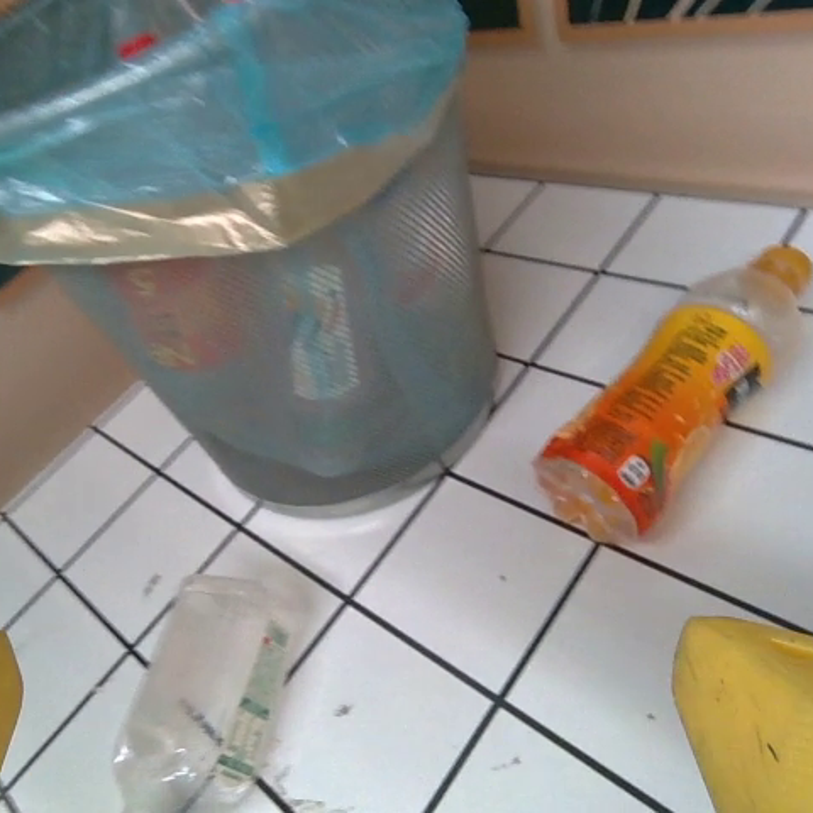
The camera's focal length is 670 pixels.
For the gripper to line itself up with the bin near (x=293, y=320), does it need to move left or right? Left
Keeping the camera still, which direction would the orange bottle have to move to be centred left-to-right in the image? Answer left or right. Left
